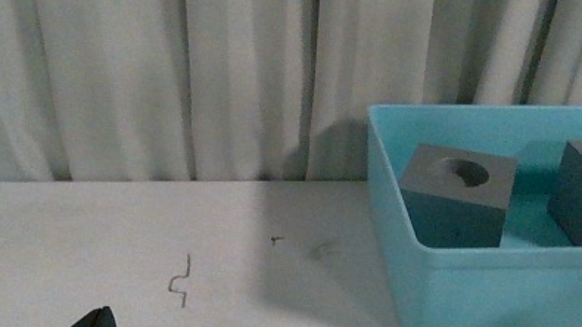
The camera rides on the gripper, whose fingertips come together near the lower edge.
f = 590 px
Which way to the blue box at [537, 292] from the tool tip, left or right?
Right.
If the gripper moves 400 millimetres in the direction it points, is it still short of the blue box, or not?
Nope.
